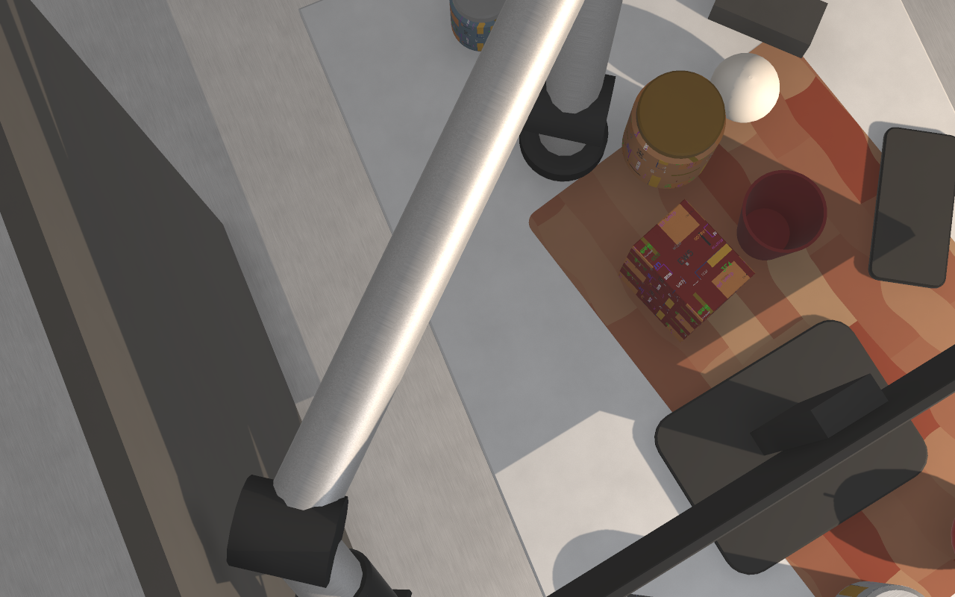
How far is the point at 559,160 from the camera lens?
143.4cm

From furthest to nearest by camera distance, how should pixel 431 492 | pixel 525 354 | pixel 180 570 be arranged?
pixel 431 492 → pixel 525 354 → pixel 180 570

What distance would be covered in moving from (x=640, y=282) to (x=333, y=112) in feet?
3.097

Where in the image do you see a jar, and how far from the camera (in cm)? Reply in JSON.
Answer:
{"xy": [673, 129], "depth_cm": 134.6}

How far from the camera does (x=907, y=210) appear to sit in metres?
1.452

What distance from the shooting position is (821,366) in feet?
4.684

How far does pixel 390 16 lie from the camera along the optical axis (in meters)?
1.494

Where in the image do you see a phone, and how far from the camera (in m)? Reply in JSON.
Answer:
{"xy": [913, 208], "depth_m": 1.452}

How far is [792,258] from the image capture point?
4.770 ft

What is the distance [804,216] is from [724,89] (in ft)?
0.466

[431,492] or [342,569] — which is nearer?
[342,569]

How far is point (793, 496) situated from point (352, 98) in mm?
573

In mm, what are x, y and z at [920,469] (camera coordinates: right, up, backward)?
(417, -161, -1412)

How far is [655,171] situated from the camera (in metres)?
1.404

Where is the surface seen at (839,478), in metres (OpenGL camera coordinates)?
(0.341, -0.169, -1.411)

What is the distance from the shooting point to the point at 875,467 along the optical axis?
4.635ft

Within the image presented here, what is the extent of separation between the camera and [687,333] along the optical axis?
138.2cm

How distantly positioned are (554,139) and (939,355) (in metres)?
0.397

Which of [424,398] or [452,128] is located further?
[424,398]
